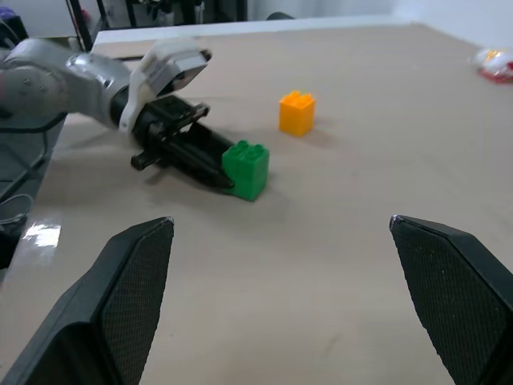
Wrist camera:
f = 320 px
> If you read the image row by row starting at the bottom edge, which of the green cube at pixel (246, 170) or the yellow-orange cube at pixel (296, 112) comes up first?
The green cube.
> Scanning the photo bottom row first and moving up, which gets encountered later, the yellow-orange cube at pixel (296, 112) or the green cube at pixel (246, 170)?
The yellow-orange cube.
